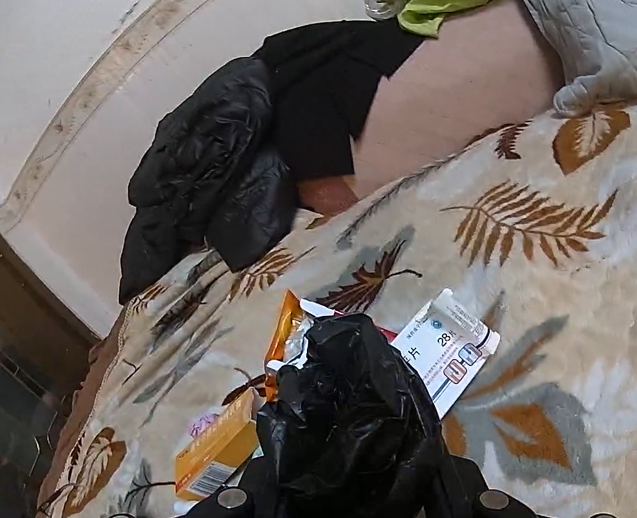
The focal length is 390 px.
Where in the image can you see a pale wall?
(53, 19)

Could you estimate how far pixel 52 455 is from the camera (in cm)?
74.8

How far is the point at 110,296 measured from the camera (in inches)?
44.80

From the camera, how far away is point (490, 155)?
1.438 ft

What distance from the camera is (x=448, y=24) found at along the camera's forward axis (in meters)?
0.510

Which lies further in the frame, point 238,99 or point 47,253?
point 47,253

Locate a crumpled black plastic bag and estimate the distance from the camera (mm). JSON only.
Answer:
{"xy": [347, 426], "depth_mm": 92}

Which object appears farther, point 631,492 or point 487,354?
point 487,354

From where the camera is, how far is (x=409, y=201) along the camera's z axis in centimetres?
45.5

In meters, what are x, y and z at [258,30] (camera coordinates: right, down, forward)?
(-0.144, -0.517, 0.748)

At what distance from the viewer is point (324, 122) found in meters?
0.578

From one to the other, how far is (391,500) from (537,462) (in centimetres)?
11.6

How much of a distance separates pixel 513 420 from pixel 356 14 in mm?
835

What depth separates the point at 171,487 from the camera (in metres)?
0.284

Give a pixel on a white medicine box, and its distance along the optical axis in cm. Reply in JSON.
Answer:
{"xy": [447, 357], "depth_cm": 20.6}

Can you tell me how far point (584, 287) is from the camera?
207mm

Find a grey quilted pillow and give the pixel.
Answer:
(609, 25)

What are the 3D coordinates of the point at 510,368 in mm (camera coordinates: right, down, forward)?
(113, 62, 198)

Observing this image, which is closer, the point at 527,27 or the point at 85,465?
the point at 85,465

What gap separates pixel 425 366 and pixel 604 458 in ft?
0.369

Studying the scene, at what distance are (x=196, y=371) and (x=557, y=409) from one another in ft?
1.105
